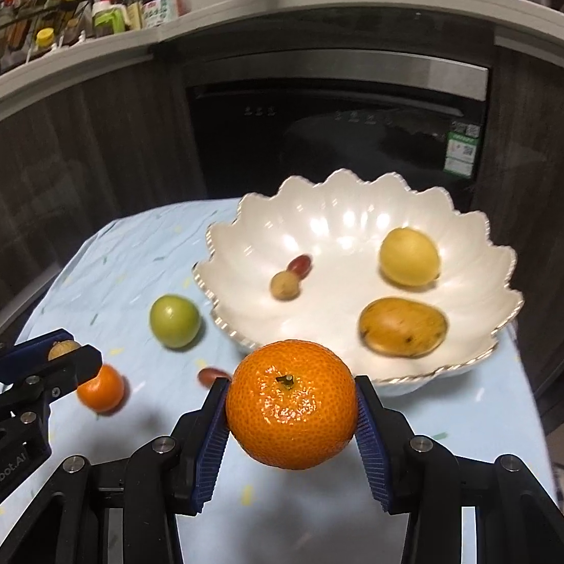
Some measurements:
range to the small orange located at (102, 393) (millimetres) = 221
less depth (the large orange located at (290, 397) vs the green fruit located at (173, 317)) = large orange
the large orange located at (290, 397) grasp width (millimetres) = 43
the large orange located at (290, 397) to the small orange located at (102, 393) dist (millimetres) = 209
